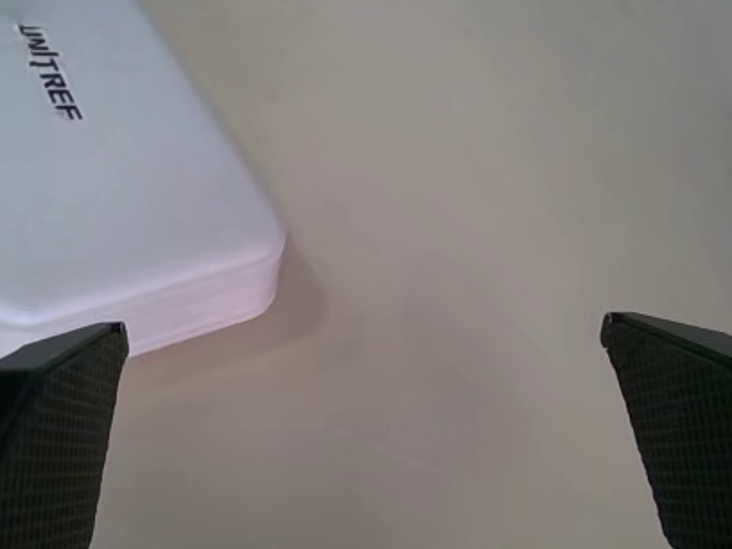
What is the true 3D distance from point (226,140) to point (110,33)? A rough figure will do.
6 centimetres.

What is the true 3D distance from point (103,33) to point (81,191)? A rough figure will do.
7 centimetres.

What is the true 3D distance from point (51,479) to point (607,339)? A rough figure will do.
8 centimetres.

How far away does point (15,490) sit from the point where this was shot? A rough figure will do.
6 centimetres.

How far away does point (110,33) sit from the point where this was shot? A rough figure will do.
21 centimetres.

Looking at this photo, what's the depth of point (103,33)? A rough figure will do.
21 centimetres.

